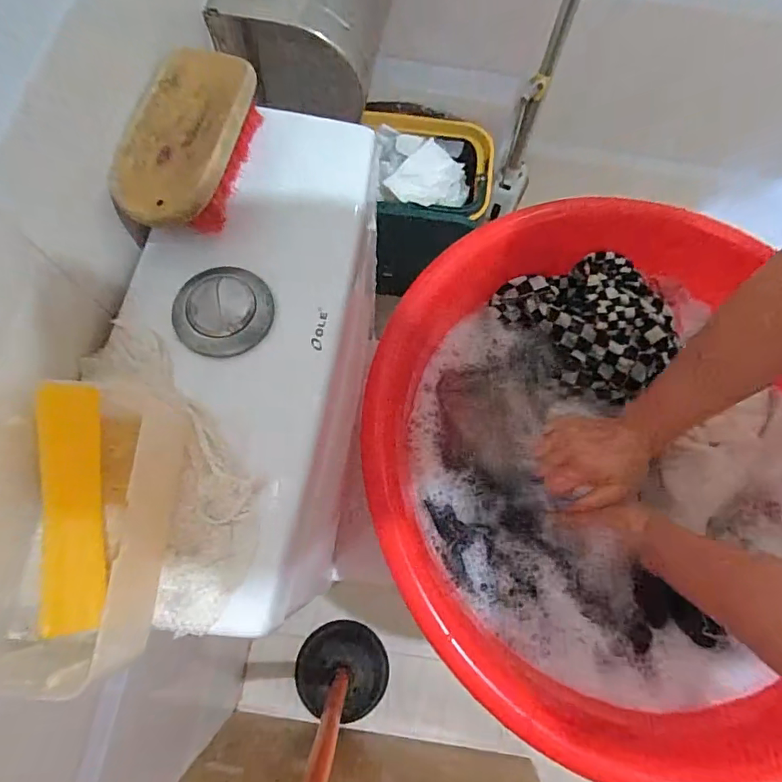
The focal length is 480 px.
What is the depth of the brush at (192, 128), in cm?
29.8
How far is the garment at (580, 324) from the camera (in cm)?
52.6
